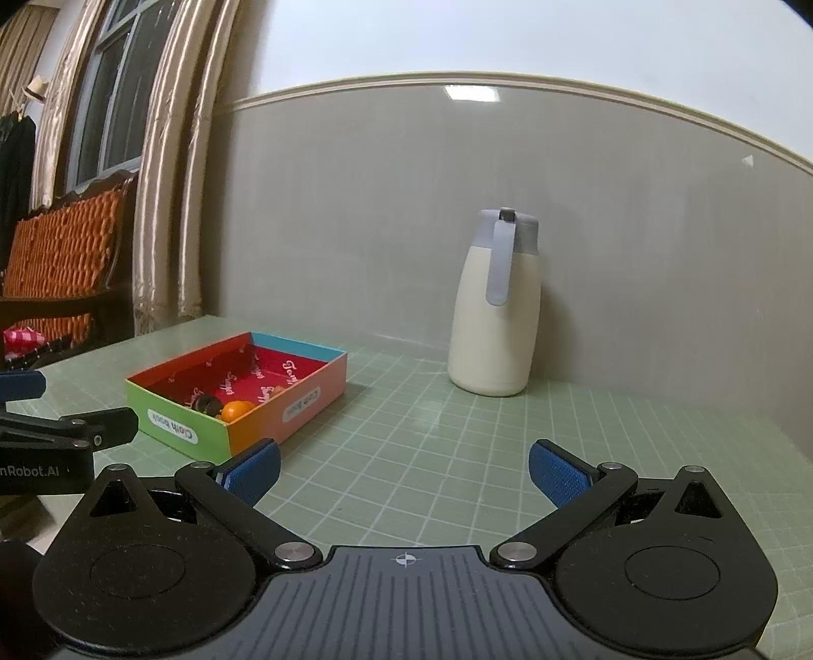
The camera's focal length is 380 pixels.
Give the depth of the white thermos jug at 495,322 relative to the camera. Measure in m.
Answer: 0.504 m, roughly.
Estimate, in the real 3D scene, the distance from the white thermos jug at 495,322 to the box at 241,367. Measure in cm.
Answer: Around 36.7 cm, point to point.
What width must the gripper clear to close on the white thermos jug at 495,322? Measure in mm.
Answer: 120 mm
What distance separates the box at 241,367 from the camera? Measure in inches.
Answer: Roughly 20.4 in.
